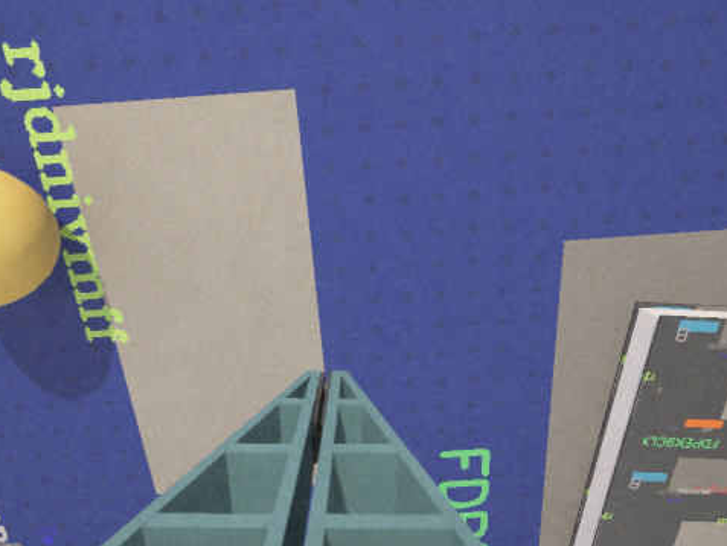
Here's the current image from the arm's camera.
For this image, determine the depth of the ball at pixel (6, 238). [centimeters] Use a full sentence. Answer: The distance between the camera and the ball at pixel (6, 238) comes out to 11 centimetres.
Depth to the point at (360, 235), please. [centimeters] Use a full sentence. Answer: The camera is separated from the point at (360, 235) by 15 centimetres.
Depth ordering question: the book at pixel (671, 449) in front of the point at (459, 28) relative to the camera? Reply YES or NO. Answer: NO
The point at (497, 180) is how far from the camera, in centimeters? Use a full sentence. Answer: Measured from the camera, the point at (497, 180) is 14 centimetres away.
What is the depth value of the point at (576, 334), in centimeters? Use a full sentence. Answer: The distance between the lens and the point at (576, 334) is 16 centimetres.
How long would a straight line from the point at (78, 40) to the book at pixel (671, 449) be, in centimeters? Use a full sentence. Answer: Between the point at (78, 40) and the book at pixel (671, 449), the distance is 25 centimetres.
